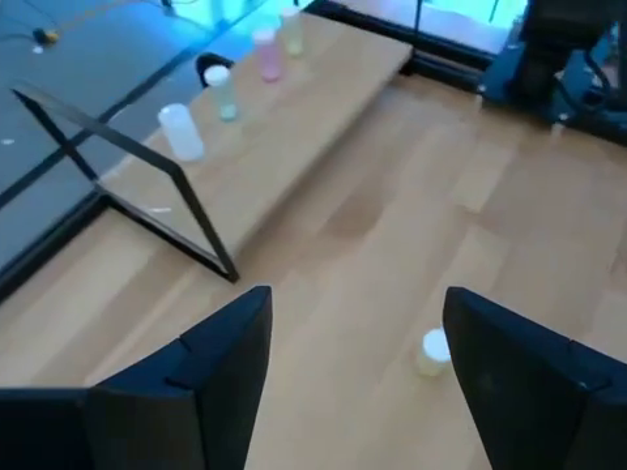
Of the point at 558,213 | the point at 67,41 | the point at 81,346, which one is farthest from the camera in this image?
the point at 67,41

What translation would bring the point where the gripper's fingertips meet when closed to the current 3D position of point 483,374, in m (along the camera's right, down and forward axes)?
(0.022, 0.008, -0.026)

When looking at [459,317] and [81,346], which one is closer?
[459,317]

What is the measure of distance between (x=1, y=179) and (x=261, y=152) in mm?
1781

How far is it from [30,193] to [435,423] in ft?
6.099

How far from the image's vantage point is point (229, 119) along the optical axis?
524mm

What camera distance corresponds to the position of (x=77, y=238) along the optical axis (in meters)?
0.497

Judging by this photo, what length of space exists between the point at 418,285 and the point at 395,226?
0.250 feet

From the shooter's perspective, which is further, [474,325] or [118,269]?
[118,269]

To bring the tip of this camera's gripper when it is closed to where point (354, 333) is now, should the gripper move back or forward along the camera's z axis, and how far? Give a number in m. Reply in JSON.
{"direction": "forward", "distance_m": 0.300}

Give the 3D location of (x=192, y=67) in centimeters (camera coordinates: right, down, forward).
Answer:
(-59.7, -82.9, 209.5)

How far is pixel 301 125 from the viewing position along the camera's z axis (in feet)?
1.677

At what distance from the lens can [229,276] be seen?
440 millimetres

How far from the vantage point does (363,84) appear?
54.7cm

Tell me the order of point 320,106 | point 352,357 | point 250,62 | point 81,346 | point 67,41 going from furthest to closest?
point 67,41
point 250,62
point 320,106
point 81,346
point 352,357

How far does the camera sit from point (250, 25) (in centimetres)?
228.3

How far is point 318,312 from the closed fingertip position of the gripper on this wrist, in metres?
0.321

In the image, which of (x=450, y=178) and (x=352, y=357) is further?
(x=450, y=178)

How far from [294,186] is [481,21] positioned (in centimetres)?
44.5

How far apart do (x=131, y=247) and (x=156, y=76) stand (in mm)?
1861

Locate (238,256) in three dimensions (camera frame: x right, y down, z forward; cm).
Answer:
(-8.3, 2.4, 46.8)

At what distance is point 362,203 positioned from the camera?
496 millimetres

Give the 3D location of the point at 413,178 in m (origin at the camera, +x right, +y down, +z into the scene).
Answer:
(0.121, -0.069, 0.511)

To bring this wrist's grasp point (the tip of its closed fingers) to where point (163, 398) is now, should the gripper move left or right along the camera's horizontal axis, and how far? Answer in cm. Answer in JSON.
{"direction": "left", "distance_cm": 3.0}

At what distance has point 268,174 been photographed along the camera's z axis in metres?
0.472

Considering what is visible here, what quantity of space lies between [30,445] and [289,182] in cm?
43.5

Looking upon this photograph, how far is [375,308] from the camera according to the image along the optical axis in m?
0.422
